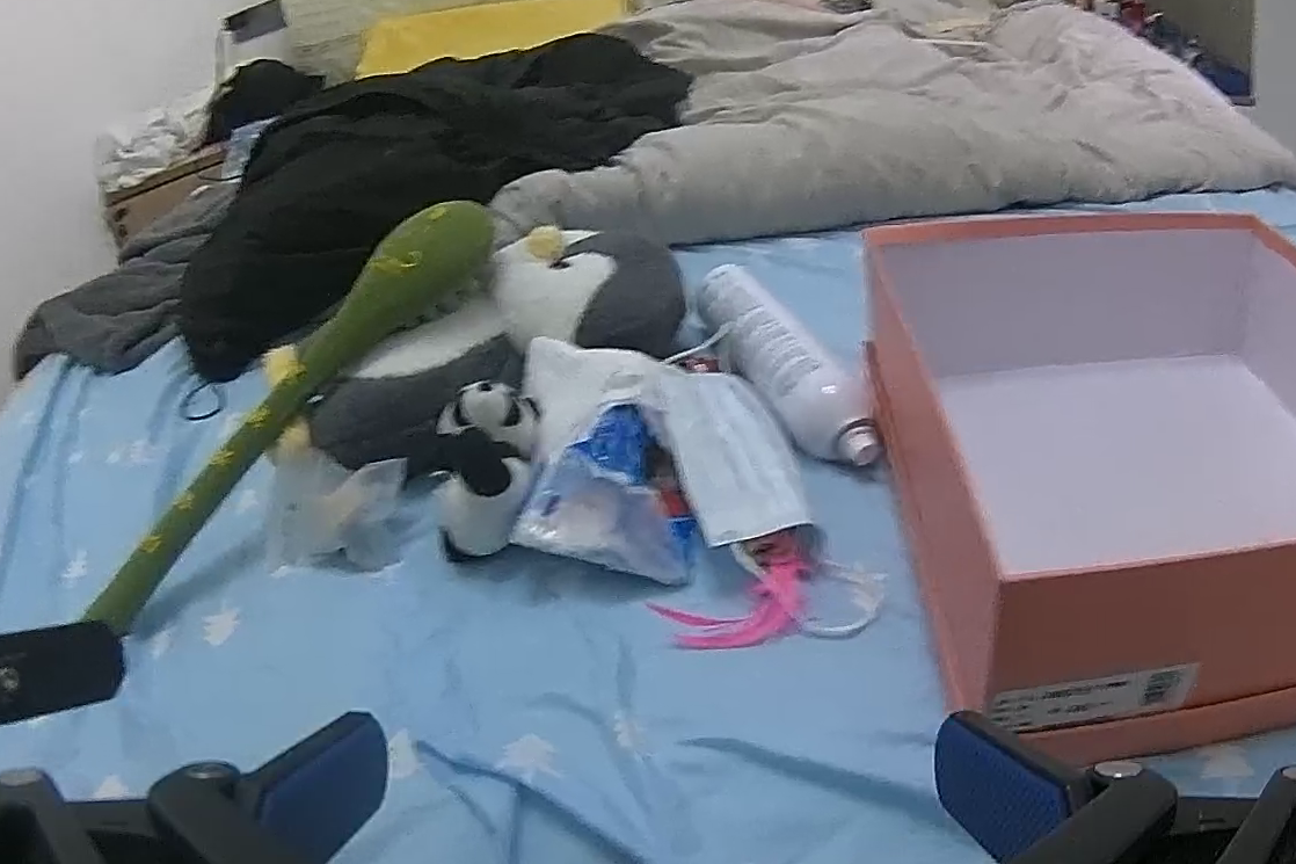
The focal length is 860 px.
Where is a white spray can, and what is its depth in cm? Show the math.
Position in the image: (824, 412)
Endpoints: (762, 396), (817, 341)
Apparent size = √((817 − 762)² + (396 − 341)²) = 78 px
Actual size ≈ 5.2 cm
Distance from the camera = focal length × actual size ÷ apparent size = 860 × 5.2 ÷ 78 = 57.3 cm
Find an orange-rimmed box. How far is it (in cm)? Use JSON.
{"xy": [1199, 506], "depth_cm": 45.2}
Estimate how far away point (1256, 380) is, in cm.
53.0
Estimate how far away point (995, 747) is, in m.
0.11
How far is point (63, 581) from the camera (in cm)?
57.4
